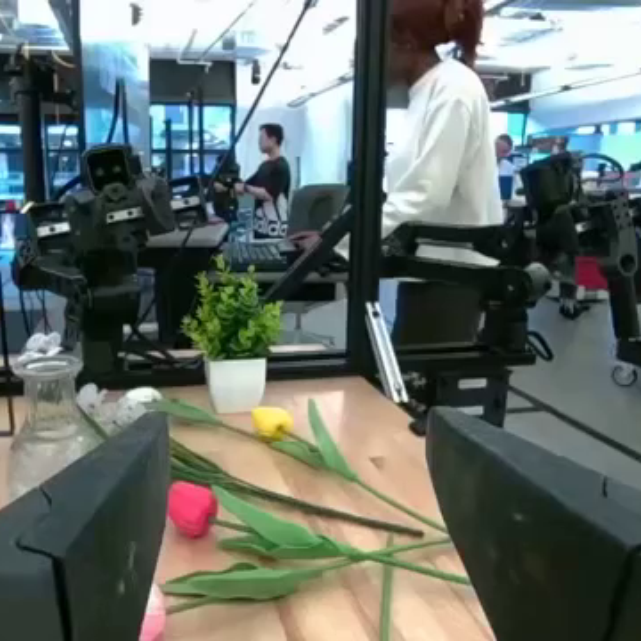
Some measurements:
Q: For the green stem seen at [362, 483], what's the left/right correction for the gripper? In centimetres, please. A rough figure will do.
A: right: 9 centimetres
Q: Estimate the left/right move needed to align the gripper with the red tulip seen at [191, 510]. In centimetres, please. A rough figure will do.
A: left: 5 centimetres
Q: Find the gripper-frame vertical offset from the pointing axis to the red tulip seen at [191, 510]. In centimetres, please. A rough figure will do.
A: down: 22 centimetres
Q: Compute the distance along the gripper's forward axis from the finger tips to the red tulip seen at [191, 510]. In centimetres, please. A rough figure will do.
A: 26 centimetres
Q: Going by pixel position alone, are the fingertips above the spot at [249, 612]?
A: yes
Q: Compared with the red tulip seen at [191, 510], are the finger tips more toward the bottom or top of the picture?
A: top
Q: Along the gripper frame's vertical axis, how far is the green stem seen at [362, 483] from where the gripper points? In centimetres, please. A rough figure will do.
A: down: 24 centimetres
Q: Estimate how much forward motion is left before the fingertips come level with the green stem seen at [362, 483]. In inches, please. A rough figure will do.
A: 13 inches
